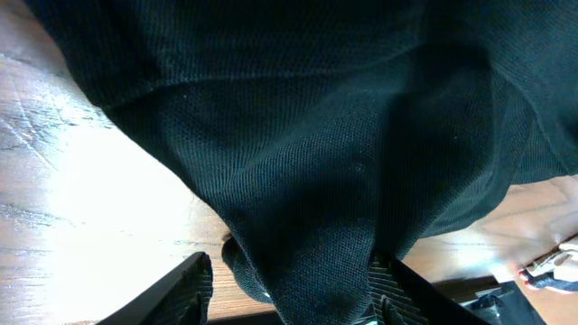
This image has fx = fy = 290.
Operator: In the eye-in-hand camera, how far vertically is the black garment at (334,113) from the gripper's approach line?
[A] up by 1.9 in
[B] down by 1.9 in
Robot: [A] up by 1.9 in
Operator: Would the gripper have to move left or right to meet the black garment at (334,113)?
[A] left
[B] right
Robot: [B] right
Operator: how far do I still have to push forward to be even with the black garment at (334,113)
[A] 1.2 in
[B] 0.5 in
Robot: [B] 0.5 in
